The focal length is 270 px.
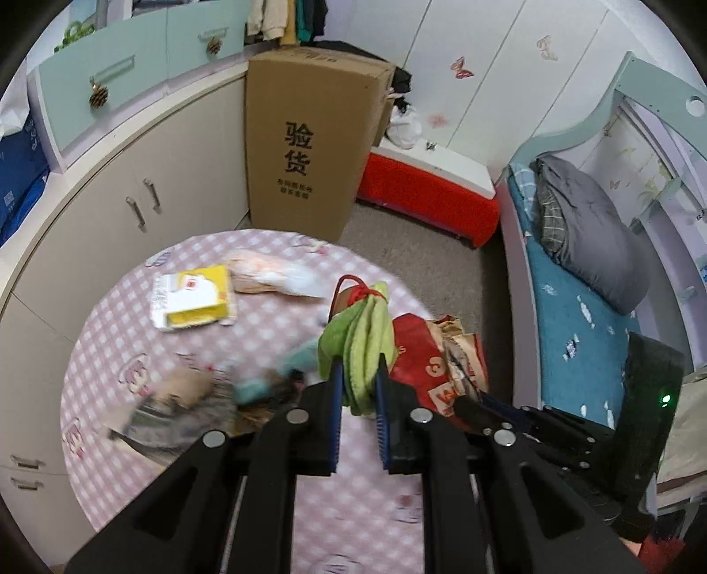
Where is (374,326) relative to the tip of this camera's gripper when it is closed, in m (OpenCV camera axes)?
(0.009, -0.020, -0.003)

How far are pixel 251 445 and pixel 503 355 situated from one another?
1.368 meters

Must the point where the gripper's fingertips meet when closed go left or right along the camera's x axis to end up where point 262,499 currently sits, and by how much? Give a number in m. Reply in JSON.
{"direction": "left", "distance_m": 0.020}

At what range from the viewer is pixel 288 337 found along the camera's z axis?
0.307 metres

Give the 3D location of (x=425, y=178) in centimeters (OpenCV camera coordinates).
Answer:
(34.0, -56.6, 120.6)

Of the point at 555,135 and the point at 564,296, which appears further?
the point at 555,135

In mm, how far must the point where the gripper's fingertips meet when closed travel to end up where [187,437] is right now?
168

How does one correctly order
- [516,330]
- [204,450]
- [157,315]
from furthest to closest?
[516,330], [157,315], [204,450]

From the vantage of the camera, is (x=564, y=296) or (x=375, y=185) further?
(x=375, y=185)

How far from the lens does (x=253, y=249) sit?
357 millimetres

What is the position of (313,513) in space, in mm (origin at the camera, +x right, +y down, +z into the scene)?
(-44, 228, 212)

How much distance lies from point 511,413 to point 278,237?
35.3cm

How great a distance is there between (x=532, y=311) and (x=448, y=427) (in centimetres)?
102.0

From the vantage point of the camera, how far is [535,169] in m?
1.172

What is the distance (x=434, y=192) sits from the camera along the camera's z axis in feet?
4.143

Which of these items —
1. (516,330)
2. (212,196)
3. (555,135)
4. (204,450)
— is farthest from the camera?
(555,135)

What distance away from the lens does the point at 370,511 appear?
0.224 metres

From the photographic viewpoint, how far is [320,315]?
330 millimetres

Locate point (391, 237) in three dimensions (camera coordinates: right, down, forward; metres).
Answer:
(0.191, -0.304, 1.416)

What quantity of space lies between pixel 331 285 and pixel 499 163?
154.3 centimetres

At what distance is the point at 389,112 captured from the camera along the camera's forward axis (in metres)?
1.049

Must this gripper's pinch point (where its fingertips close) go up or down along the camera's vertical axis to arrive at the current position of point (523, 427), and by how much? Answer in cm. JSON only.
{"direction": "down", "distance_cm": 5.8}

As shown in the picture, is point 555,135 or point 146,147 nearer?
point 146,147

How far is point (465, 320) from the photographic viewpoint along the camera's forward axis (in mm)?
1257

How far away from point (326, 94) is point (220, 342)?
759 mm

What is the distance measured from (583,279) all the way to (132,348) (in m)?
1.589

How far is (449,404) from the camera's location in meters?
0.186
